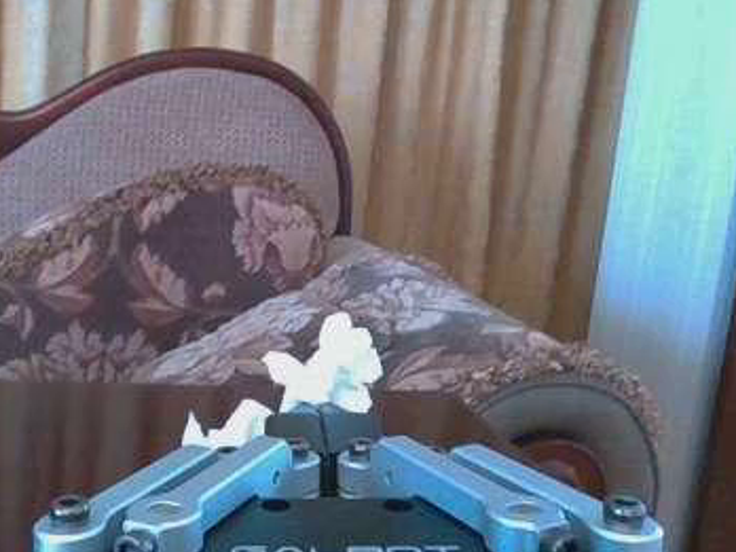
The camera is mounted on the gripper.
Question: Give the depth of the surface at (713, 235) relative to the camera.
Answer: 177.8 cm, roughly.

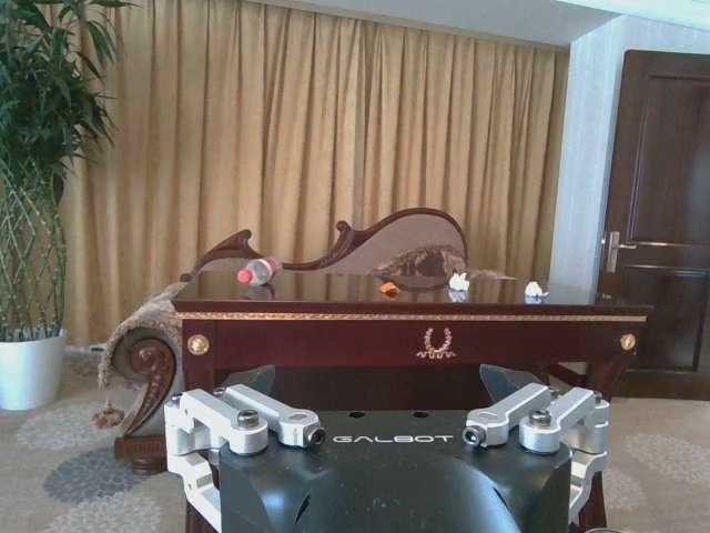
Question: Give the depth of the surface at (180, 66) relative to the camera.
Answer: 275.5 cm, roughly.

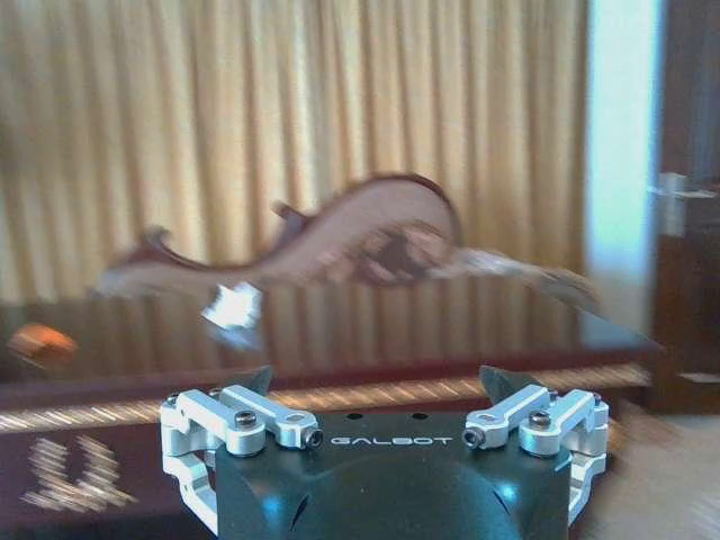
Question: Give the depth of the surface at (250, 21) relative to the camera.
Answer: 235.4 cm, roughly.

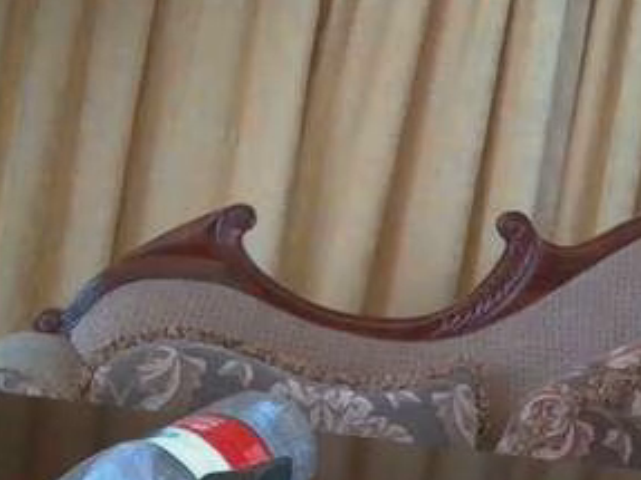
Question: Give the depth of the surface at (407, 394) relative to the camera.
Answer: 159.8 cm, roughly.

